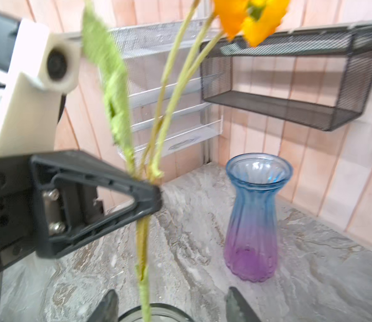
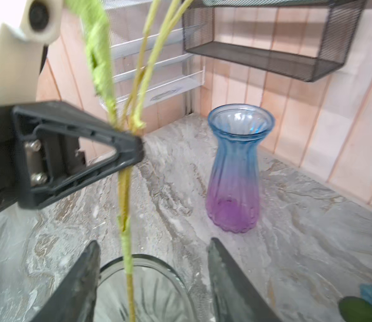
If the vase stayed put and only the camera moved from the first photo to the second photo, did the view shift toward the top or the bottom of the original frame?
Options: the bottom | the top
the bottom
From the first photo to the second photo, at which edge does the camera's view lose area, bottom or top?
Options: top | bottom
top
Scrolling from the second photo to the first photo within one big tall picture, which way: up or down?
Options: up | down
up
